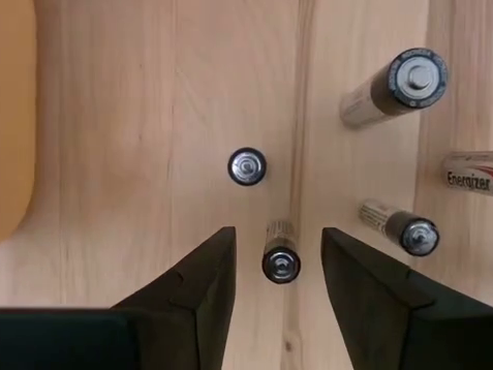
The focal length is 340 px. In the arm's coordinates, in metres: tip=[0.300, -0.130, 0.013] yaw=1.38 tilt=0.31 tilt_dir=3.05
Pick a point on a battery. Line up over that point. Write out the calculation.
Battery: pixel (406, 87)
Where the gripper would land: (282, 246)
Error right in the picture ≈ 0.026 m
Error up in the picture ≈ 0.044 m
Picture right, in the arm's axes = (cos(yaw), sin(yaw)) = (cos(1.38), sin(1.38)) = (0.190, 0.982)
Picture up, in the arm's axes = (-sin(yaw), cos(yaw)) = (-0.982, 0.190)
Move = error right × picture right + error up × picture up = 0.026 × (0.190, 0.982) + 0.044 × (-0.982, 0.190) = (-0.038, 0.034) m
Target = tip + move = (0.300, -0.130) + (-0.038, 0.034) = (0.262, -0.096) m
Length of the move = √((-0.038)² + 0.034²) = 0.051 m
Already lined up (within 0.02 m)? 0.051 ≥ 0.02, so no
